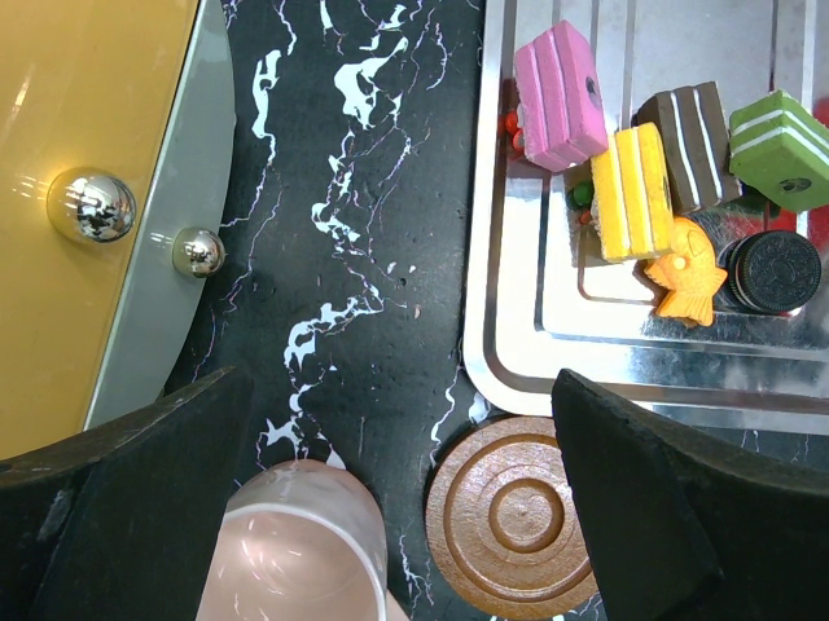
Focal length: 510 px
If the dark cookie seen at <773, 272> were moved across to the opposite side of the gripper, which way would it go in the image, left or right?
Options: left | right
left

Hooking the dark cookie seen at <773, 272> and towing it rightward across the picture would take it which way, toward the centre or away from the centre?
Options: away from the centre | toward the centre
away from the centre

